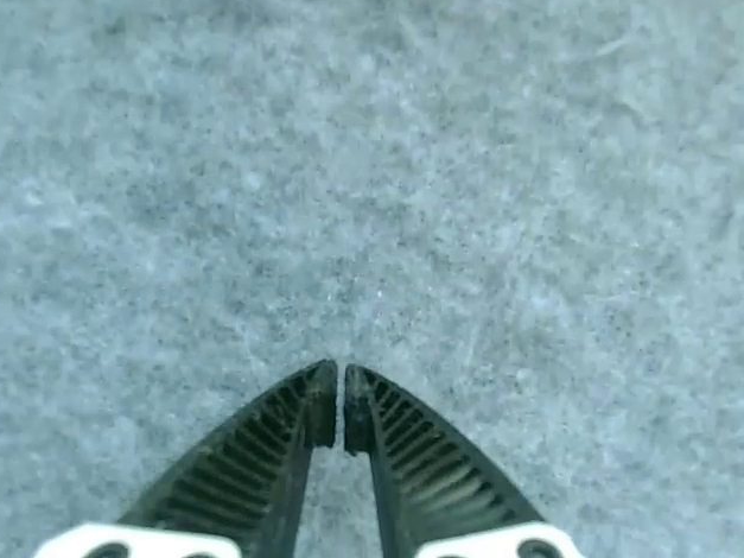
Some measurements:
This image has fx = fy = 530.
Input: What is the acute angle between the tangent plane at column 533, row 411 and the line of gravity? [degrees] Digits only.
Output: 90
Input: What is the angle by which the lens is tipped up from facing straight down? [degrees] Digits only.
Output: 7
